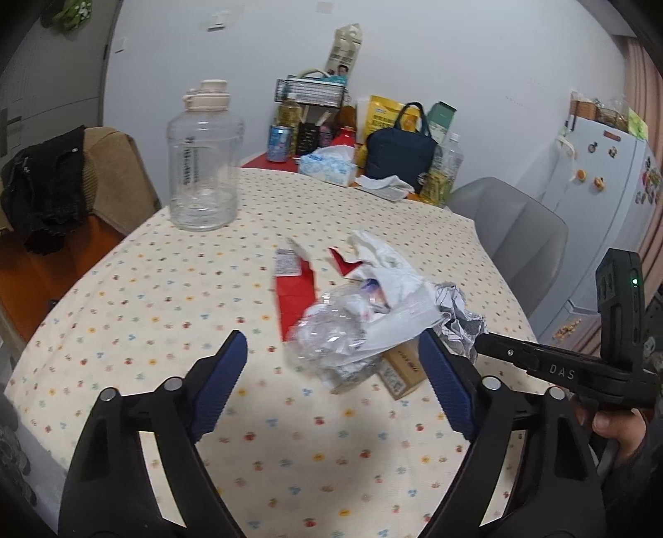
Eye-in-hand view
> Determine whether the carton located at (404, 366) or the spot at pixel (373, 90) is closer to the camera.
the carton located at (404, 366)
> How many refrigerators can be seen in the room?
Just one
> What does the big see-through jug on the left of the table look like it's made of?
Clear plastic
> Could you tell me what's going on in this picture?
A black gripper with blue pads reaches toward a pile of crumpled wrappers and packaging on a table with a patterned cover, with a large clear jug, bottles, a dark bag and a refrigerator around it.
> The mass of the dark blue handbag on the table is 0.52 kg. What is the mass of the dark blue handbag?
0.52 kg
